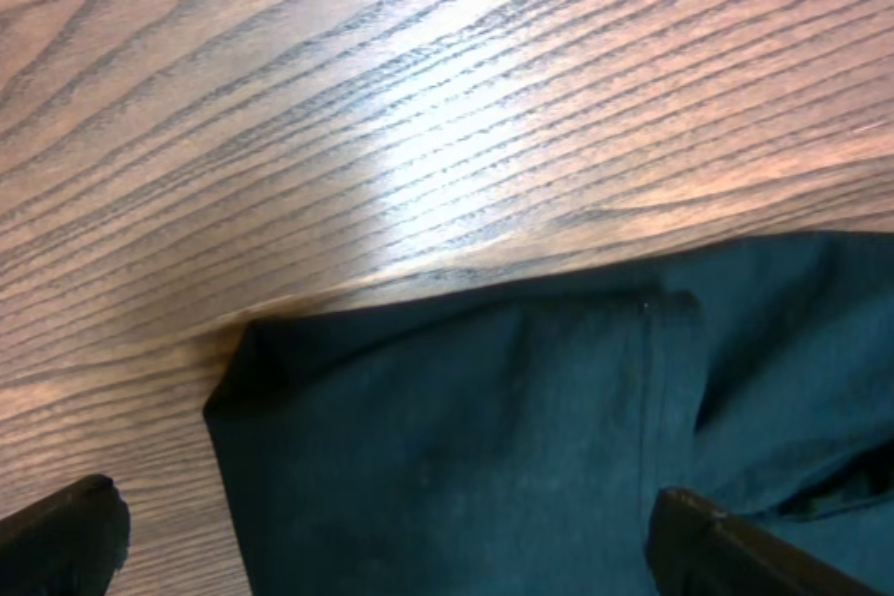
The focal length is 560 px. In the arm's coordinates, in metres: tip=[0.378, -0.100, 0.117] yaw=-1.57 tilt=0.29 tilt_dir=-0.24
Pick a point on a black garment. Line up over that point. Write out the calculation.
Black garment: pixel (456, 434)
Where the gripper would land: (363, 344)
Offset right in the picture ≈ 0.034 m
Offset up in the picture ≈ -0.030 m
Picture right, in the arm's axes = (cos(yaw), sin(yaw)) = (cos(-1.57), sin(-1.57)) = (0.001, -1.000)
Picture up, in the arm's axes = (-sin(yaw), cos(yaw)) = (1.000, 0.001)
Move = offset right × picture right + offset up × picture up = 0.034 × (0.001, -1.000) + (-0.030) × (1.000, 0.001) = (-0.030, -0.034) m
New position = tip + move = (0.378, -0.100) + (-0.030, -0.034) = (0.348, -0.134) m
Distance to move = √((-0.030)² + (-0.034)²) = 0.045 m
Already lined up (within 0.02 m)? 0.045 ≥ 0.02, so no
